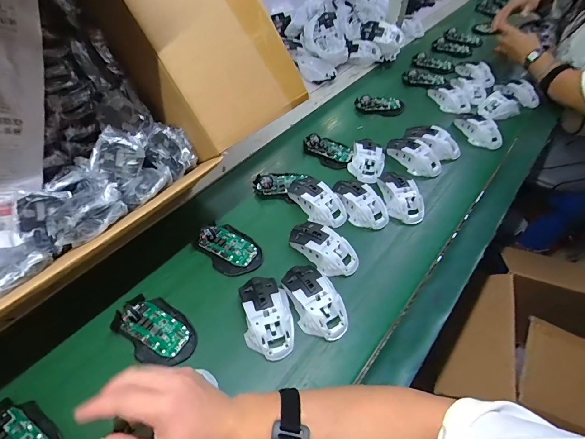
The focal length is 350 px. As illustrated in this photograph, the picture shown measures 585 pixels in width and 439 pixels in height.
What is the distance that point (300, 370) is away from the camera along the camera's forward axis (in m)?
0.432

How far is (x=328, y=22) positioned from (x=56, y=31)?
0.720 metres

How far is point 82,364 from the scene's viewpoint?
489 mm

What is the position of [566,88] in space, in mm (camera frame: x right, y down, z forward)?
(627, -298, 789)

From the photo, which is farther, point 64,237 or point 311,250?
point 311,250

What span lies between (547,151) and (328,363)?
0.887m

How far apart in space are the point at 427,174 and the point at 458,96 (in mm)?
271

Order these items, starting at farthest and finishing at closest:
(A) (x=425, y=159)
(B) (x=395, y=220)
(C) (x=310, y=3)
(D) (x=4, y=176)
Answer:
(C) (x=310, y=3) > (A) (x=425, y=159) > (B) (x=395, y=220) > (D) (x=4, y=176)

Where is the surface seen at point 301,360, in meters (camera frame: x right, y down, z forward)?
(0.012, 0.180, 0.440)

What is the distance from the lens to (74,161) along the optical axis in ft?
1.540

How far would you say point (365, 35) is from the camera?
0.935 meters

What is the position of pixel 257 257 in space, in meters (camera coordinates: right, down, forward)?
(-0.054, 0.059, 0.536)

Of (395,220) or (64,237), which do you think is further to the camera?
(395,220)

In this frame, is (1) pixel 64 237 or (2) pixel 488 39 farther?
(2) pixel 488 39

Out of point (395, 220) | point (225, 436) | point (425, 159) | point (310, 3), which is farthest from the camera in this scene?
point (310, 3)

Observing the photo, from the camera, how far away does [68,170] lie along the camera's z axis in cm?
45.7

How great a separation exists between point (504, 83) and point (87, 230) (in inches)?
37.49

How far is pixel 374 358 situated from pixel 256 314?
164 millimetres

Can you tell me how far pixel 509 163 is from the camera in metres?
0.668

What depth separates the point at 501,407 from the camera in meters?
0.332

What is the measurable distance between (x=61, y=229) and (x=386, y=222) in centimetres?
47.0

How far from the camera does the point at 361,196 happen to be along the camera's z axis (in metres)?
0.584

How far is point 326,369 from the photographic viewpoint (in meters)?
0.444
